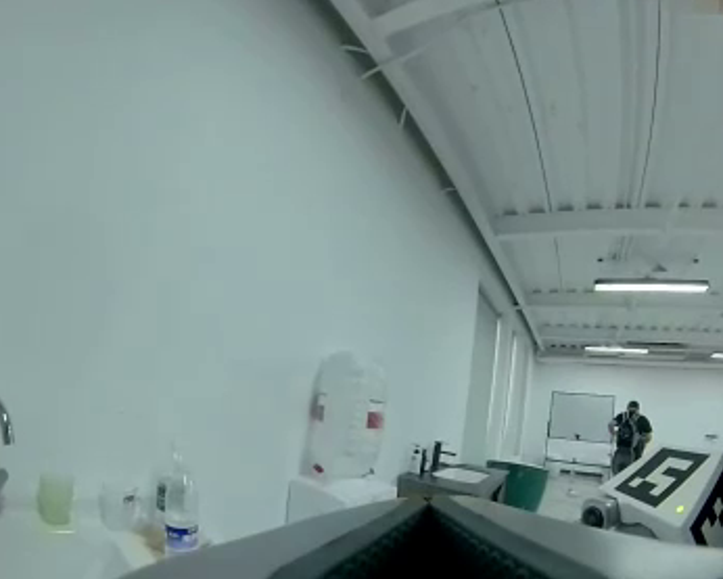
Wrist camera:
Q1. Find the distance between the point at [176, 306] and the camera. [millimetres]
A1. 879 mm

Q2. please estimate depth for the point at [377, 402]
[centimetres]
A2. 113.9 cm

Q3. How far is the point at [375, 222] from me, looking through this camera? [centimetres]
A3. 171.1 cm

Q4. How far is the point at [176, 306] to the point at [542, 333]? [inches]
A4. 198.7 in

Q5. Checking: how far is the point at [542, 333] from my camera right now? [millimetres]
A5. 4519 mm

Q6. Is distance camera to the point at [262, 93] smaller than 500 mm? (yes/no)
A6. No

